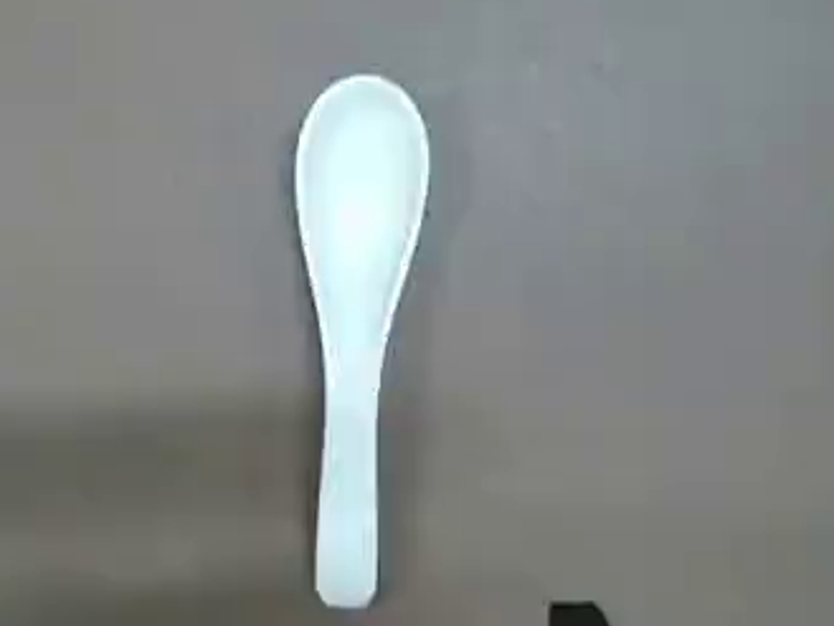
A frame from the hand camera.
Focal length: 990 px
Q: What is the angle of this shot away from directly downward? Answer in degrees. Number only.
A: 5
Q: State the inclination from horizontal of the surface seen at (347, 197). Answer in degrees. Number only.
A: 4
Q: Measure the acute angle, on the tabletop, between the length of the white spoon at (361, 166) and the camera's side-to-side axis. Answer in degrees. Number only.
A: 90
